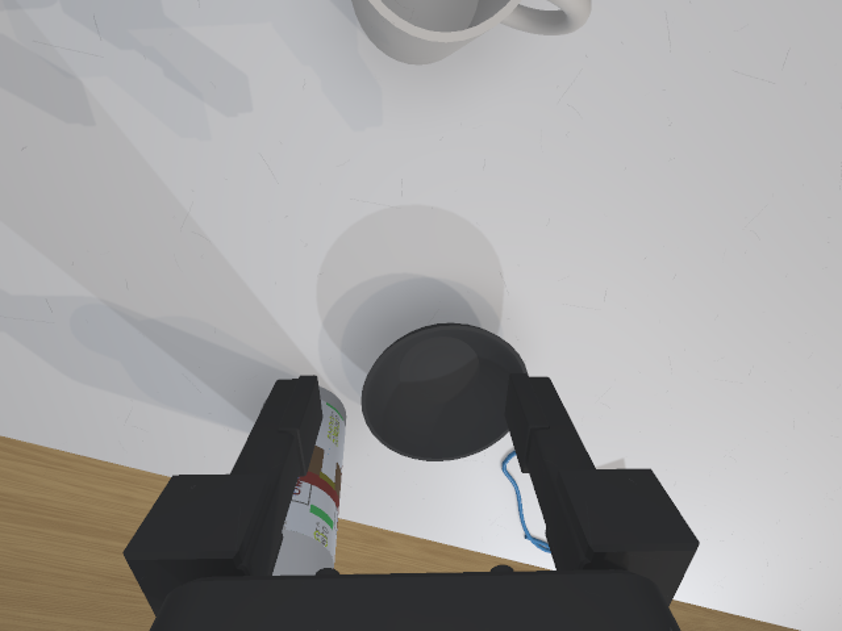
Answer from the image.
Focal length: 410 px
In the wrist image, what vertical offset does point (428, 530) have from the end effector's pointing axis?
Seen from the wrist camera, point (428, 530) sits off the gripper axis vertically, at 293 millimetres down.
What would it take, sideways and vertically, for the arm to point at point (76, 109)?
Centering the claw on point (76, 109) means moving it 183 millimetres to the left and 93 millimetres up.
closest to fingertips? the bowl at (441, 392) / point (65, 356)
Between point (65, 356) and the bowl, the end-of-arm tool is nearest to the bowl.
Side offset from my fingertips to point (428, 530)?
The lateral shift required before the jaws line up with point (428, 530) is 13 millimetres to the right.
